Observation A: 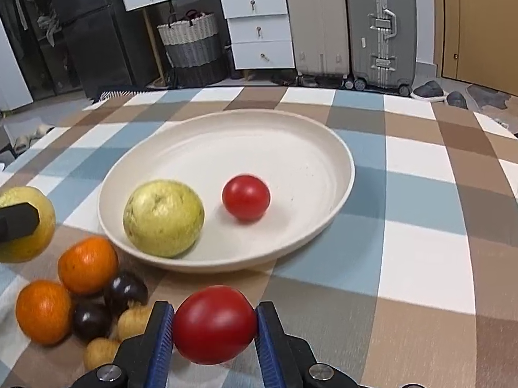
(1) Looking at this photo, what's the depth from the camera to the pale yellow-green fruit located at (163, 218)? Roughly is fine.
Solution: 18 centimeters
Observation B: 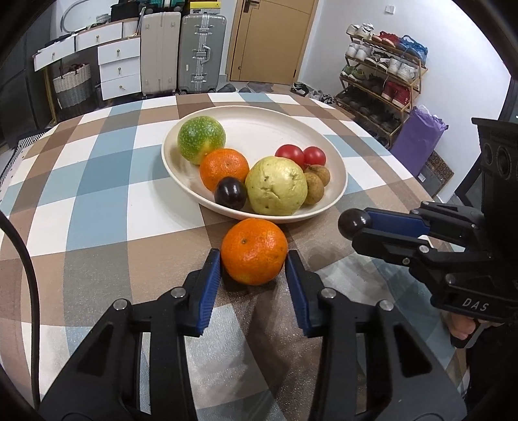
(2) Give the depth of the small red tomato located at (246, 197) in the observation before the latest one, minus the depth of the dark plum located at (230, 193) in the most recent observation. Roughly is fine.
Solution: 5 centimeters
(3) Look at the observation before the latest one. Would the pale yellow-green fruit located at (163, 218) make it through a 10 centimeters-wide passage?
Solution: yes
